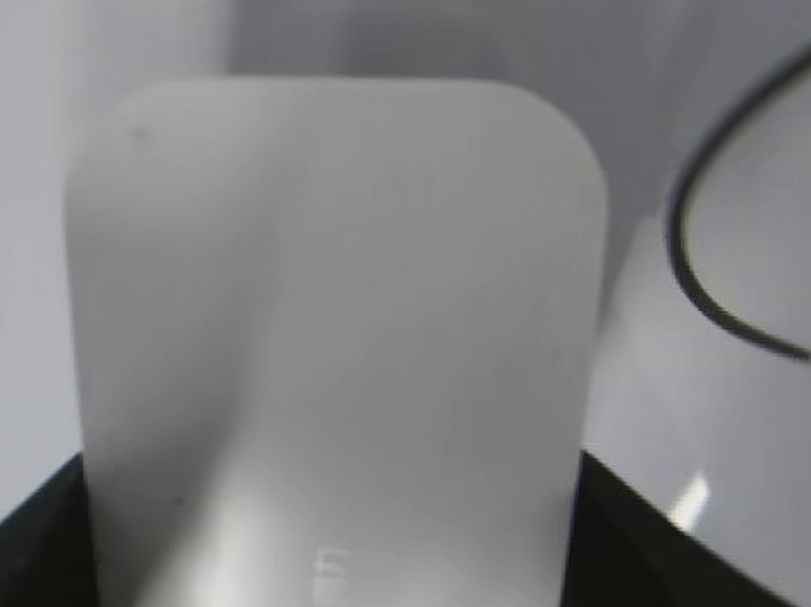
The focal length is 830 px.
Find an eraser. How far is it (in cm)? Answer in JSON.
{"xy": [332, 344], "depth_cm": 9.5}
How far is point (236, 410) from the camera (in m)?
0.097
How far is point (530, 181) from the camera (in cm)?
9.2
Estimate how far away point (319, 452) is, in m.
0.098
